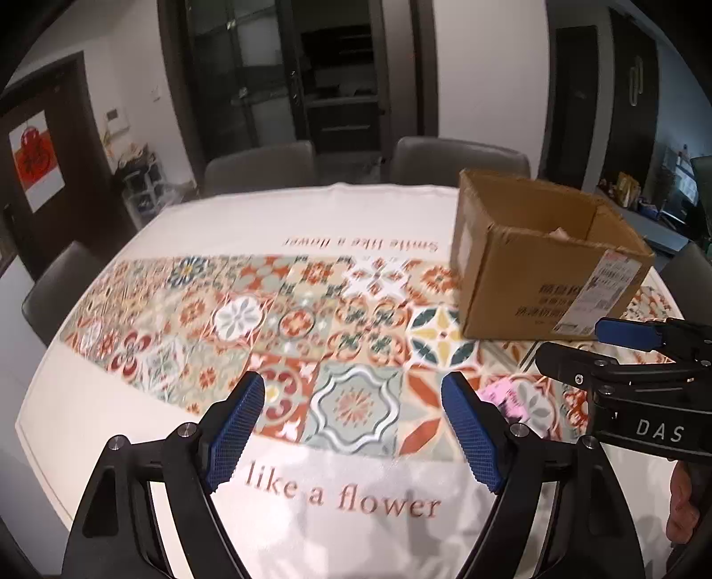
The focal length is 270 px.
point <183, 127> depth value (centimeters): 125.9
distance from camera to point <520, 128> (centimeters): 99.4
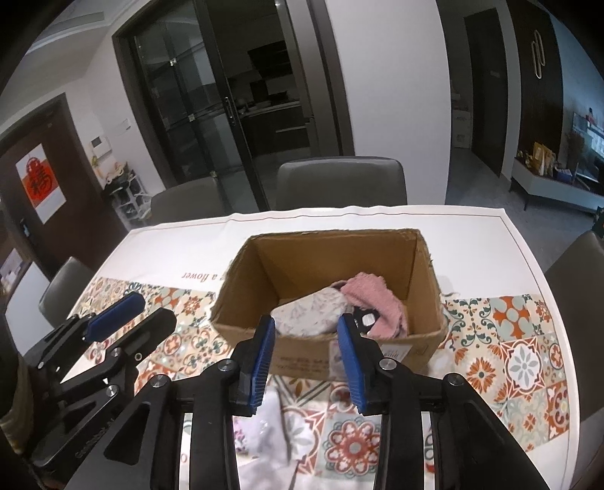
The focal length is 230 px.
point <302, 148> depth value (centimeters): 315.3
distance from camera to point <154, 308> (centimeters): 47.4
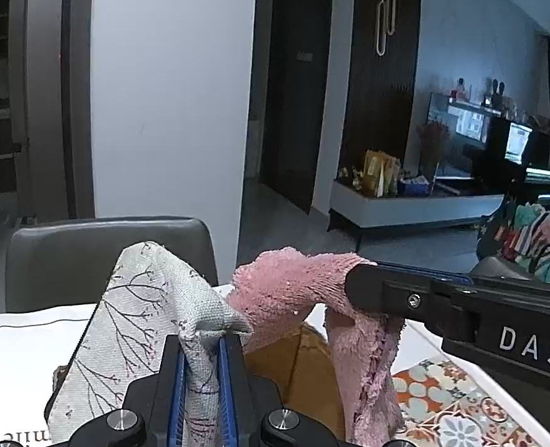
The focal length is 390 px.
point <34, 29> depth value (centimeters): 109.4
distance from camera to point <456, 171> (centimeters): 337.2
